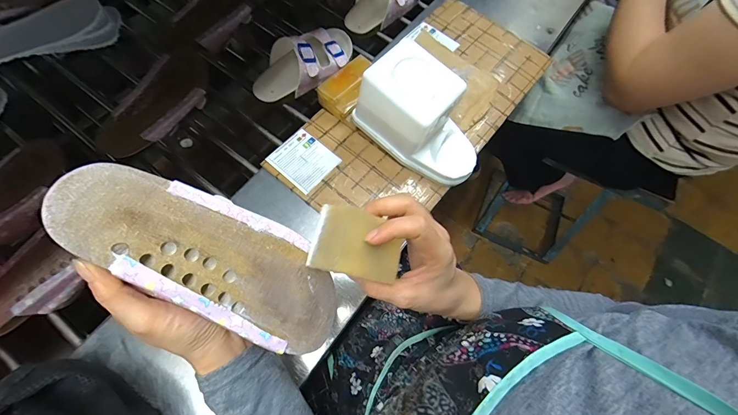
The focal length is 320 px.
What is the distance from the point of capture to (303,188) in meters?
0.464

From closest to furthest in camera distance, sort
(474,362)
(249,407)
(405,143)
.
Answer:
(474,362) < (249,407) < (405,143)

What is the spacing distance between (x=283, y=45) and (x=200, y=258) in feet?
1.447

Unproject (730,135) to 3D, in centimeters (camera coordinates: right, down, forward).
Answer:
(58.7, -11.7, 52.8)

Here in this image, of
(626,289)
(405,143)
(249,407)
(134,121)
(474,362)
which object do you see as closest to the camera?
(474,362)

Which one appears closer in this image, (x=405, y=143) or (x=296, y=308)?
(x=296, y=308)

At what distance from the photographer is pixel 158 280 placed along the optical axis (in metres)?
0.216

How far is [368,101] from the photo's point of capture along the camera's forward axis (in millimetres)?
433

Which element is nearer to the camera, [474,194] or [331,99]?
[331,99]

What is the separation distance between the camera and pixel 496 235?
130.5 cm

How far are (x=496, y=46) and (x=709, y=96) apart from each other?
33.2 cm

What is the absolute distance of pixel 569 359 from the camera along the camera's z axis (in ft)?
0.622

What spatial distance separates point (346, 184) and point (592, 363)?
0.349m

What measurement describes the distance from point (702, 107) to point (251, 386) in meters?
0.749

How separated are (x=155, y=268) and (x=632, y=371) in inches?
11.53

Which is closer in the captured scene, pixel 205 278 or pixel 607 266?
pixel 205 278

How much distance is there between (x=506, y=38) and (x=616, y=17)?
16.9cm

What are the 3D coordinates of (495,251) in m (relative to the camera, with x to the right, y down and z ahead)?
(0.502, 0.173, 1.288)

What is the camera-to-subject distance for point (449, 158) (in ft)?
1.532

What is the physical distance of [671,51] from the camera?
465 millimetres

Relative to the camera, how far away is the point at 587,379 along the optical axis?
0.179m

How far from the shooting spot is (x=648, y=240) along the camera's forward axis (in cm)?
135.0

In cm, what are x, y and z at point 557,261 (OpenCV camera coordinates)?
(73.7, 21.2, 127.3)
